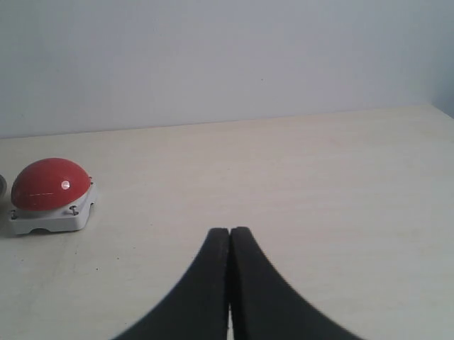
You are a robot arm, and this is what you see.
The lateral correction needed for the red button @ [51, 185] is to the left.
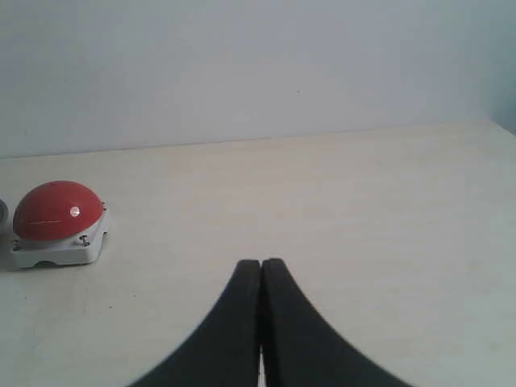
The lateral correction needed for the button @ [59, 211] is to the left.
